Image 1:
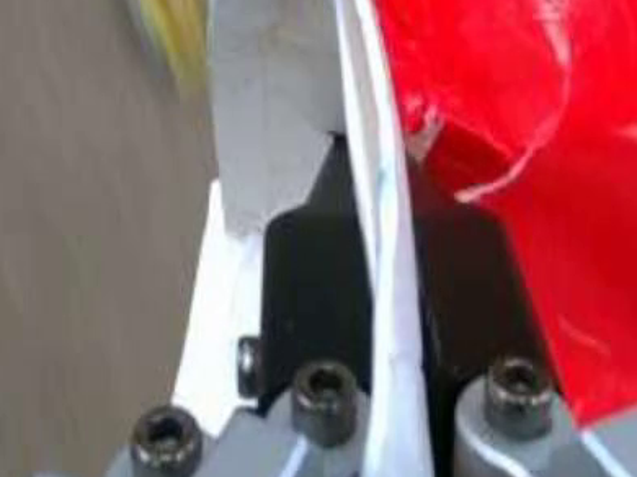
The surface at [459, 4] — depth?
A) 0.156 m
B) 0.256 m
A) 0.156 m
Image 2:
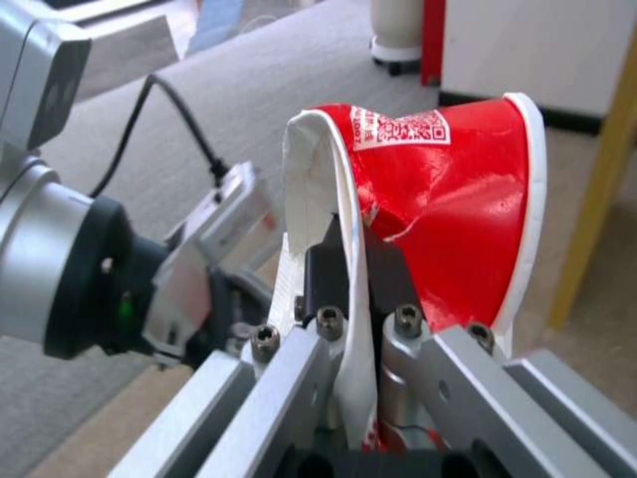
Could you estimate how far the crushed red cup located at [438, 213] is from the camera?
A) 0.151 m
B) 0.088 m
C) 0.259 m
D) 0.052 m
A) 0.151 m
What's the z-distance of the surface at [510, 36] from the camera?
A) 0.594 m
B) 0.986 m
B) 0.986 m
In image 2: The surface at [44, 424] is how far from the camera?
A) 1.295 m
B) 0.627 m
B) 0.627 m
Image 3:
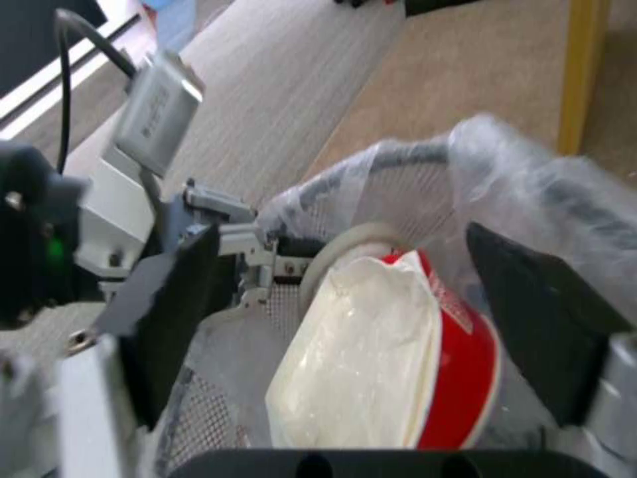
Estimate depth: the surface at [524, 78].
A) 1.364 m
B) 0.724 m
B) 0.724 m
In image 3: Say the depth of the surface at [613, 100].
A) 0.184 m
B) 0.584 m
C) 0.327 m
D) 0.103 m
B) 0.584 m
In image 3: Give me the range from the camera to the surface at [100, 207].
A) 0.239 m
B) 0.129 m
B) 0.129 m
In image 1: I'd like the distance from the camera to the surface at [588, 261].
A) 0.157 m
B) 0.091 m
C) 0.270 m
A) 0.157 m
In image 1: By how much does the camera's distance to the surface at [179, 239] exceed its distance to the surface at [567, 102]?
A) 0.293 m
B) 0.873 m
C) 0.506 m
A) 0.293 m
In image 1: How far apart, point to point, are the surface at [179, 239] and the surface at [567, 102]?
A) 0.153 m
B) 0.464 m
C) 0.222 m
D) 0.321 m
D) 0.321 m
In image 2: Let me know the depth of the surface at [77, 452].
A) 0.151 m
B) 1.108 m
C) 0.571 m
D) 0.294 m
C) 0.571 m
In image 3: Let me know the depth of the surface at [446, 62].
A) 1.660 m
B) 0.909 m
B) 0.909 m
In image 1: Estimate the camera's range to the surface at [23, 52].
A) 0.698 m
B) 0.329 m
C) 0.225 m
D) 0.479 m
D) 0.479 m
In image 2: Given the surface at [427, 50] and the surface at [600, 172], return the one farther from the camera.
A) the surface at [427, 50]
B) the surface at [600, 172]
A) the surface at [427, 50]
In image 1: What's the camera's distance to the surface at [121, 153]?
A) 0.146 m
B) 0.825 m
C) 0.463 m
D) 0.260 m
C) 0.463 m
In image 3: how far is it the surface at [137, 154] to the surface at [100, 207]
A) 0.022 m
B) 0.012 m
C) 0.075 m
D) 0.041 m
A) 0.022 m
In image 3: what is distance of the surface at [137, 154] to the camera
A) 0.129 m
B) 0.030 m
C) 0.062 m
A) 0.129 m
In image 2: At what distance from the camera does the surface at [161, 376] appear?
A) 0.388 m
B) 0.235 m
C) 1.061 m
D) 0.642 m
D) 0.642 m
